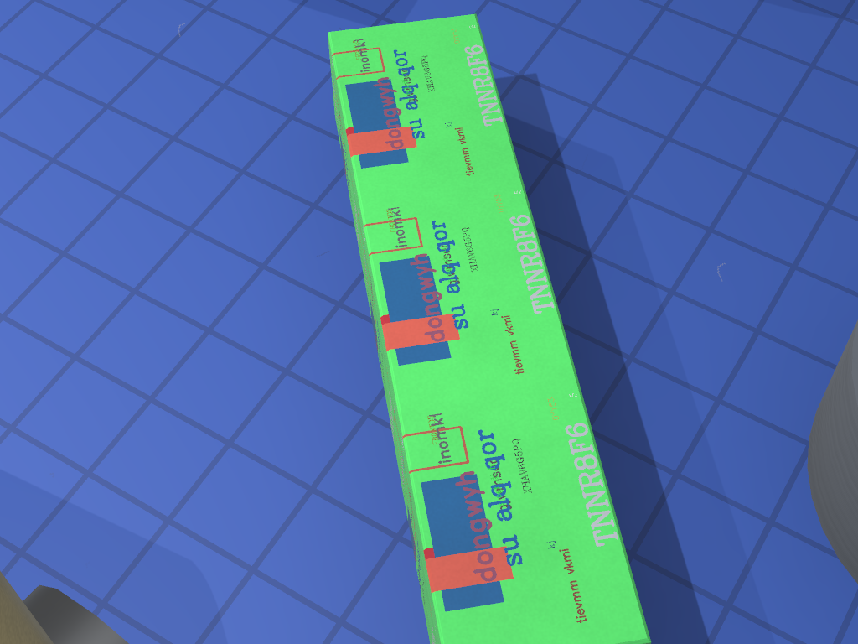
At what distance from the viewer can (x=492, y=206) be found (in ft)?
1.216

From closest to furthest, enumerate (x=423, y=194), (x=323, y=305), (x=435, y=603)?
1. (x=435, y=603)
2. (x=423, y=194)
3. (x=323, y=305)

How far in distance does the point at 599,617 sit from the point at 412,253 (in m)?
0.112

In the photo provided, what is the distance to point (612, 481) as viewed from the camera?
0.366 m

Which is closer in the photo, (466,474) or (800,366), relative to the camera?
(466,474)

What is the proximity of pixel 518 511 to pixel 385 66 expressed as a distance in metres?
0.152

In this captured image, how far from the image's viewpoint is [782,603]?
1.134 feet

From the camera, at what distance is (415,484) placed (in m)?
0.322

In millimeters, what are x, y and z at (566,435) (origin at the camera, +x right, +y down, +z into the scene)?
(34, 28, 329)

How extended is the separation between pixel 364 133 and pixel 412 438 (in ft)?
0.334

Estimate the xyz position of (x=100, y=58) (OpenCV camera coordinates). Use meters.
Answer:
(-0.113, -0.090, 0.460)

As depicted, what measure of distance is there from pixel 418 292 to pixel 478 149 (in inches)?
2.08

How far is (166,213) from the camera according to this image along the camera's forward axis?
0.420m

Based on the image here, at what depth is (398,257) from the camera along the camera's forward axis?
0.361 m

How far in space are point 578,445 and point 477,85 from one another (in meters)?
0.124

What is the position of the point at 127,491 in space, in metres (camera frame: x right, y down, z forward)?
(-0.082, 0.046, 0.365)

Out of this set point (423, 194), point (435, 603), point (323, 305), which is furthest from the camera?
point (323, 305)

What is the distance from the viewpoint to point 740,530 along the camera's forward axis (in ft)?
1.173

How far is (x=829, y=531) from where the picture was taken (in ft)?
1.161

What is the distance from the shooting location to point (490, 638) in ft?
0.983

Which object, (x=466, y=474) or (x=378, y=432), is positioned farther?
(x=378, y=432)

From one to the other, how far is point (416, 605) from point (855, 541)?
0.113 m

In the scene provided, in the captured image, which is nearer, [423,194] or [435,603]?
[435,603]
